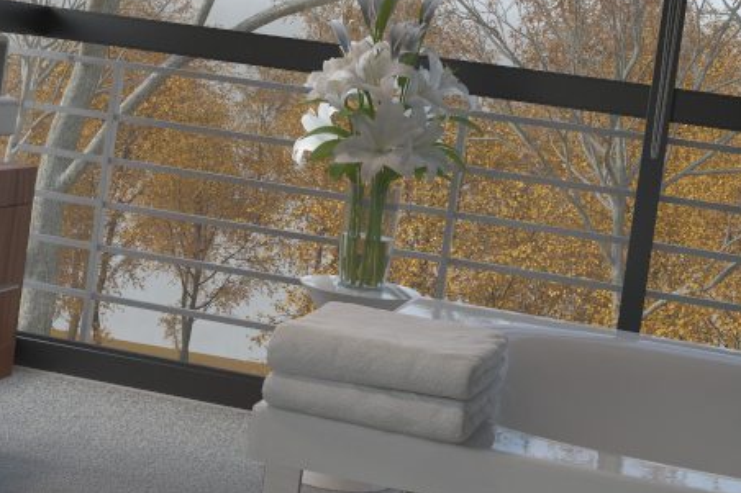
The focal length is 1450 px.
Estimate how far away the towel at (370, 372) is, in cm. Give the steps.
Edges: (268, 350), (500, 390)
Real size: about 36.8 cm
Size in the image = sqrt((500 - 268)^2 + (390 - 350)^2) = 235 px
Depth = focal length * real size / size in the image = 1450 * 36.8 / 235 = 227.1 cm
